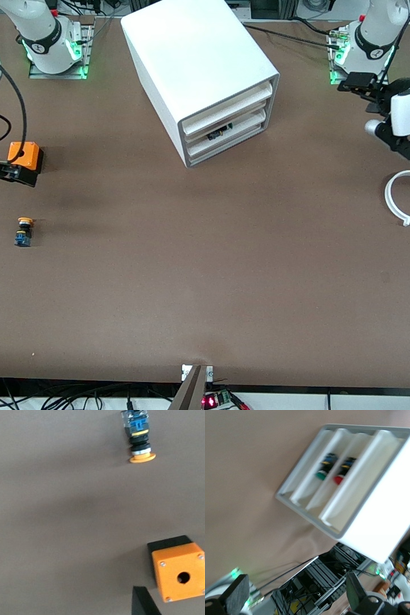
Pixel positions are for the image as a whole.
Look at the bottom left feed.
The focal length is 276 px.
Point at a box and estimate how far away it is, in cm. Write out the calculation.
Pixel: (179, 571)
Endpoints: (176, 545), (187, 598)
Size in the image = √((187 - 176)² + (598 - 545)²) = 54 px
Actual size ≈ 8.6 cm
Distance from the camera = focal length × actual size / size in the image = 276 × 8.6 / 54 = 44.0 cm
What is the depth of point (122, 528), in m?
0.472
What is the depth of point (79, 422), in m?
0.424
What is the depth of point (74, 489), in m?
0.453
